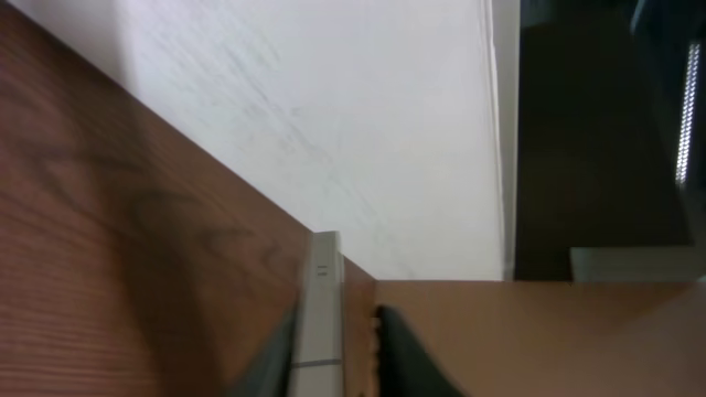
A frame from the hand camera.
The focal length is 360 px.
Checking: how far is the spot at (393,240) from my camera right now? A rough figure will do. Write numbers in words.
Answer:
Seventy-four centimetres.
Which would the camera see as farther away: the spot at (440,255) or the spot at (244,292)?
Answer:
The spot at (440,255).
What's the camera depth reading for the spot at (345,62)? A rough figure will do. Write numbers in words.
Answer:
Thirty-one centimetres.
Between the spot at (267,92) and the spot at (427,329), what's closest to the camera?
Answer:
The spot at (267,92).
